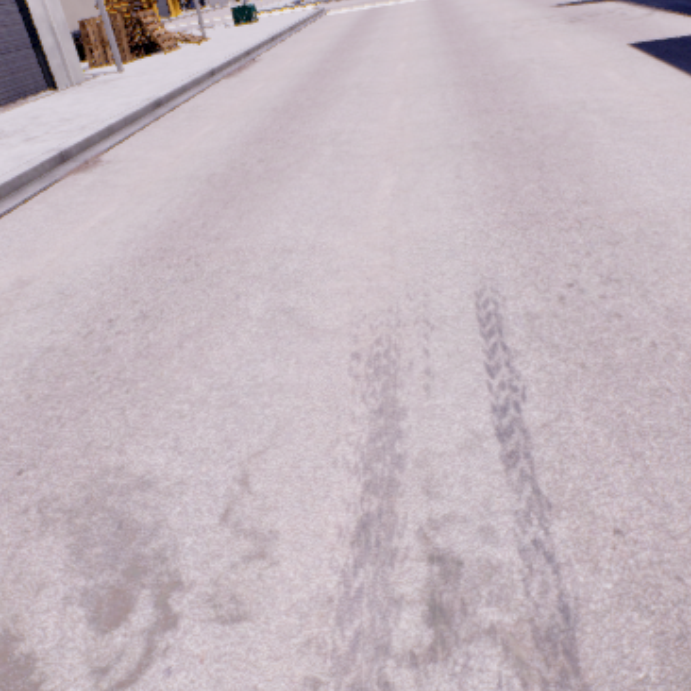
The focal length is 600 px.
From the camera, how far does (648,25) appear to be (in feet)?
52.4

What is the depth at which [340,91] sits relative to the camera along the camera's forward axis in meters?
14.0

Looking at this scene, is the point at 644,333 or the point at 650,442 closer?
the point at 650,442

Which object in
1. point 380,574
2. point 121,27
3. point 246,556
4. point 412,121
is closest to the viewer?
point 380,574

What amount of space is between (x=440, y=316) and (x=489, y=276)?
734 millimetres

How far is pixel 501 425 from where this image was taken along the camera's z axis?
10.9 ft

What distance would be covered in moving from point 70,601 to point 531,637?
6.57 ft

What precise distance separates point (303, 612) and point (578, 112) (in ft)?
29.3

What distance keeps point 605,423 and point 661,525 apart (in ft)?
2.39

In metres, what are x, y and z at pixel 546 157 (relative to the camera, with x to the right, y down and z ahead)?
(2.39, -2.19, 7.58)

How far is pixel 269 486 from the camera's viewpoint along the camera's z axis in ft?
10.3

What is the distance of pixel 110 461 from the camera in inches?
137

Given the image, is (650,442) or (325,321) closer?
(650,442)

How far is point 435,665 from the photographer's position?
7.09 ft

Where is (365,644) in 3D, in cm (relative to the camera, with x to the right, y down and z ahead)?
(8, 118, 226)

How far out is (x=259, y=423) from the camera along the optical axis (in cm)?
362

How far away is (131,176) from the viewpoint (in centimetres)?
979

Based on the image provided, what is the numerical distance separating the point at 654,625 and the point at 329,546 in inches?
52.8

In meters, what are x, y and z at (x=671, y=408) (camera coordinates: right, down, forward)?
(1.74, 0.36, 3.28)

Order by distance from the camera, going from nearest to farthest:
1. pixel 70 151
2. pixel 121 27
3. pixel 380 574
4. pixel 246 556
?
pixel 380 574 < pixel 246 556 < pixel 70 151 < pixel 121 27

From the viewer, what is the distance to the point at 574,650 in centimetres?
215

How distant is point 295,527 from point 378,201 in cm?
489

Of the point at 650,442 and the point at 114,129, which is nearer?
the point at 650,442
